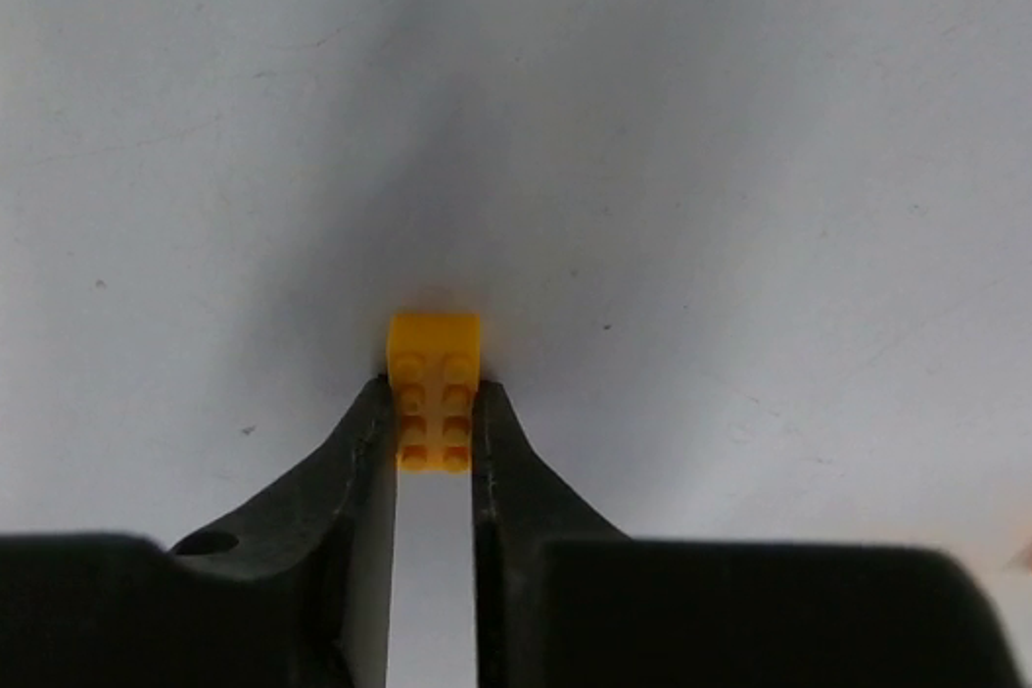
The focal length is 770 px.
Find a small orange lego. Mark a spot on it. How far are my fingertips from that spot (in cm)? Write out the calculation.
Where the fingertips would meet: pixel (436, 397), depth ≈ 14.9 cm
Small orange lego: pixel (433, 349), depth ≈ 13.5 cm
Ahead = object depth - fingertip depth = 13.5 - 14.9 = -1.4 cm
Right of the fingertips ≈ 0.0 cm
Down from the fingertips ≈ -1.0 cm
Distance = sqrt(ahead^2 + right^2 + down^2) = sqrt((-1.4)^2 + 0.0^2 + (-1.0)^2) = 1.7 cm
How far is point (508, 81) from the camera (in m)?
0.110
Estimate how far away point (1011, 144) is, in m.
0.115
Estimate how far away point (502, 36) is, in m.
0.107
